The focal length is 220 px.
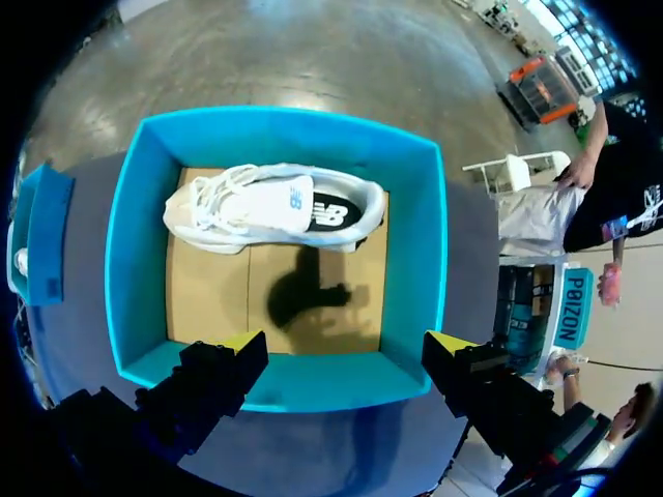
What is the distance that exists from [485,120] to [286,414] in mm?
2686

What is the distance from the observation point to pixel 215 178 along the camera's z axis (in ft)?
0.66

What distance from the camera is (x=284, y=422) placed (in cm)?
28.9

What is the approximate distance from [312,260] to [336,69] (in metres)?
1.66

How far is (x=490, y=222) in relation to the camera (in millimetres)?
434

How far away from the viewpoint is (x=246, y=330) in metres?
0.28

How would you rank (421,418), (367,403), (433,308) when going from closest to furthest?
1. (367,403)
2. (433,308)
3. (421,418)

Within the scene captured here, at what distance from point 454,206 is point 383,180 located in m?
0.19

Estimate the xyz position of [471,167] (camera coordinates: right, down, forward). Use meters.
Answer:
(0.968, -0.674, 1.379)

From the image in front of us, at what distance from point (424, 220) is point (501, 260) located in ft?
4.15

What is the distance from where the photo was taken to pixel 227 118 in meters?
0.17

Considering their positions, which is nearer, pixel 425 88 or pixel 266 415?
pixel 266 415

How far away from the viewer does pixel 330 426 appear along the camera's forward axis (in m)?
0.31

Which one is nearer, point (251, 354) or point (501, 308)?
point (251, 354)

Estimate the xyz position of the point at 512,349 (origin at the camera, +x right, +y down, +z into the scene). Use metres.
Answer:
(1.000, 0.571, 0.936)

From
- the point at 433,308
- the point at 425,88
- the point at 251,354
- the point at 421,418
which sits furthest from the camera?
the point at 425,88

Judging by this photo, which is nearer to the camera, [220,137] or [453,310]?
[220,137]

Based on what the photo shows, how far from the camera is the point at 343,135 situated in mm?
219

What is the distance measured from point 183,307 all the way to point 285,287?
168mm

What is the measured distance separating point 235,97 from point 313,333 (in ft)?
4.80

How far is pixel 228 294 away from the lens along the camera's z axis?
0.28 meters

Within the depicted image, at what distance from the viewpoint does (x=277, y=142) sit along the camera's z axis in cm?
22.9

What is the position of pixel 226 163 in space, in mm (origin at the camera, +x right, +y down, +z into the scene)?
(-175, -134, 265)
